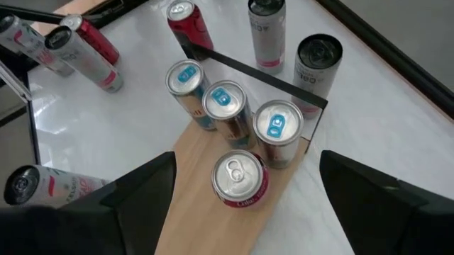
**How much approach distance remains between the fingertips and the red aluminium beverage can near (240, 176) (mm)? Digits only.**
112

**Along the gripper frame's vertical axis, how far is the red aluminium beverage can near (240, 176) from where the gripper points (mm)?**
down: 77

